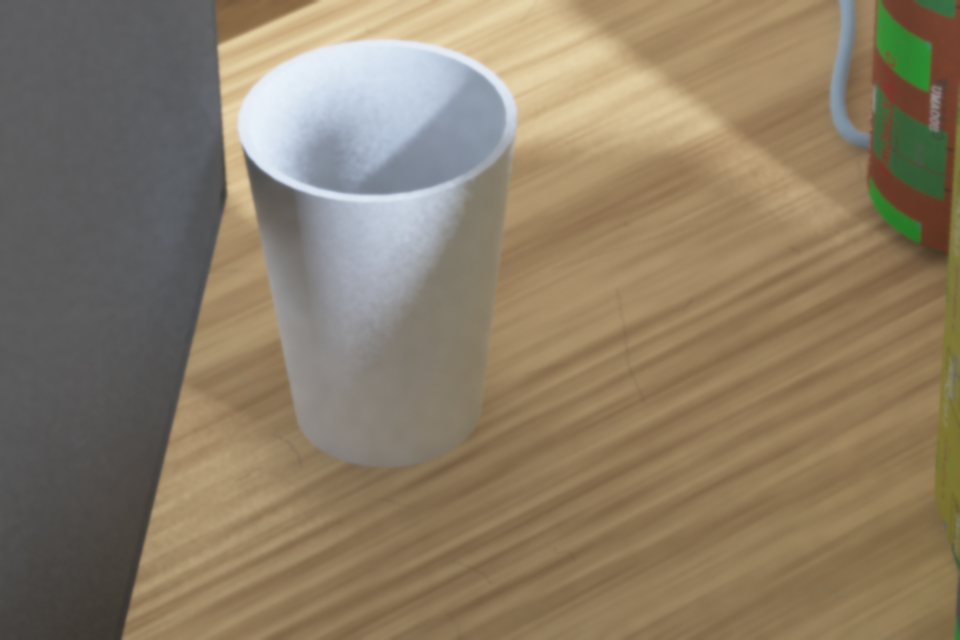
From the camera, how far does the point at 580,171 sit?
1452 mm

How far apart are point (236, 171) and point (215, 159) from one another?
18.3cm

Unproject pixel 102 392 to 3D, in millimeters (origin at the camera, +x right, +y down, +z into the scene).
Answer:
(-95, 18, 1099)

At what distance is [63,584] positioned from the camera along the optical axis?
3.468 feet

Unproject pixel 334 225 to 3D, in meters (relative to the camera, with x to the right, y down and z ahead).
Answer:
(-0.042, -0.027, 1.265)

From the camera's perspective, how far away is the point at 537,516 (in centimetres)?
131.4

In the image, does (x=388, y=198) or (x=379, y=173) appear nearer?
(x=388, y=198)

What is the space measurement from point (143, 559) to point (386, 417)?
0.279 feet

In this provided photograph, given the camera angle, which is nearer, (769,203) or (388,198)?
(388,198)

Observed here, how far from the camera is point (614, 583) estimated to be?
1.290 m

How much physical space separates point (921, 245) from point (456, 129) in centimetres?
18.0

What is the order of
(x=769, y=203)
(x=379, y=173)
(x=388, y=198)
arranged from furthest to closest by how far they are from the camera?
1. (x=769, y=203)
2. (x=379, y=173)
3. (x=388, y=198)

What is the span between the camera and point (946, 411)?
128.7 cm

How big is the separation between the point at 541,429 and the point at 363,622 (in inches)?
4.04

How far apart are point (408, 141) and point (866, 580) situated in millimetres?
194

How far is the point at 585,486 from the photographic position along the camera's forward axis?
1.325 m

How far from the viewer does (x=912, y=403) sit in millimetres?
1354

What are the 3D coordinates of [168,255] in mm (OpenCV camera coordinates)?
(-85, -18, 1194)

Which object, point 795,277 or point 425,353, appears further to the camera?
point 795,277

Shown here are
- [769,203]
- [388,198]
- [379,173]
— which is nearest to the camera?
[388,198]

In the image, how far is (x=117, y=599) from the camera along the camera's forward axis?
3.729ft

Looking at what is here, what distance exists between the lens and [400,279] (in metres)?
1.279

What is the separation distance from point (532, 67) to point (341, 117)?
7.24 inches
